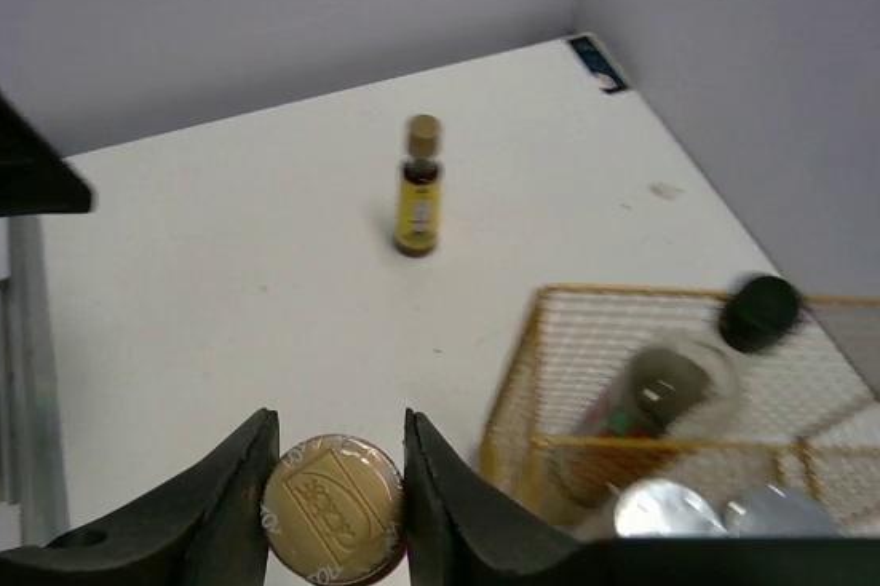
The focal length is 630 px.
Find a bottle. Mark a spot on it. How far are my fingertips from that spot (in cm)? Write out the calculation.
Where the fingertips would meet: pixel (342, 425), depth ≈ 14.9 cm
Bottle: pixel (417, 233), depth ≈ 59.9 cm
Ahead = object depth - fingertip depth = 59.9 - 14.9 = 45.0 cm
Right of the fingertips ≈ 5.2 cm
Down from the fingertips ≈ -13.3 cm
Total distance = √(ahead² + right² + down²) = √(45.0² + 5.2² + (-13.3)²) = 47.2 cm
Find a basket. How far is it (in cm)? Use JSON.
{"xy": [804, 433], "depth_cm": 53.6}
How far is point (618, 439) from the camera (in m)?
0.33
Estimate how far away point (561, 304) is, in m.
0.60
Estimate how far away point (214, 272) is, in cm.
63.1
